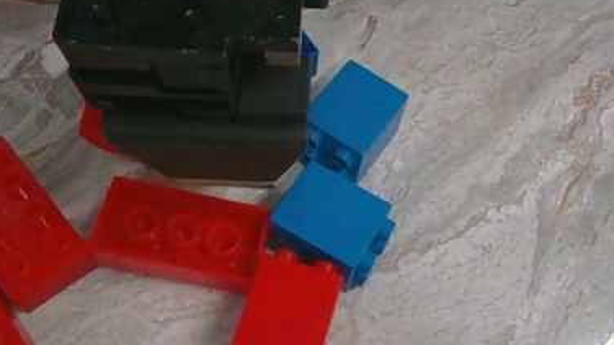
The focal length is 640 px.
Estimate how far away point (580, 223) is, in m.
0.306
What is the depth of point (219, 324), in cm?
25.7
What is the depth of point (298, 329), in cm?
23.0
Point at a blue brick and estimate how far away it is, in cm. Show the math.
Position in the image: (329, 219)
Opposite edges: (284, 198), (381, 252)
Size in the image = sqrt((381 - 284)^2 + (252 - 198)^2) = 111 px
Real size ≈ 4.5 cm
Distance = focal length * real size / size in the image = 640 * 4.5 / 111 = 25.9 cm
